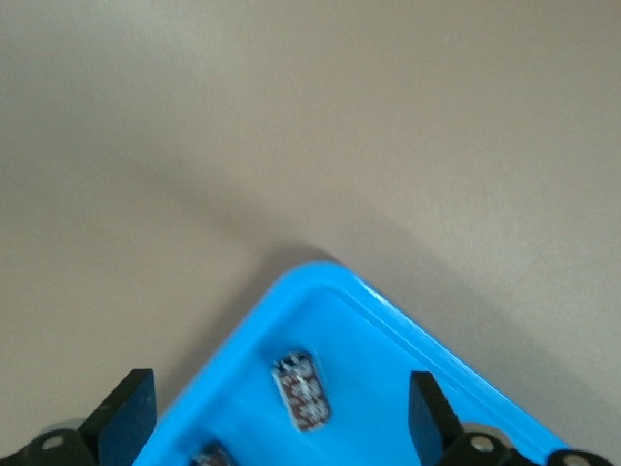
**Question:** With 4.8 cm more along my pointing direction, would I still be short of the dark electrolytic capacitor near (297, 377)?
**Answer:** Yes

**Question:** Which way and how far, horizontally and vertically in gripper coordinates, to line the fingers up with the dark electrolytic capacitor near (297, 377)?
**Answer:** Right 0.2 cm / down 4.5 cm

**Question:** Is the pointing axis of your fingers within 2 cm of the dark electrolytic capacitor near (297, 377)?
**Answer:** No

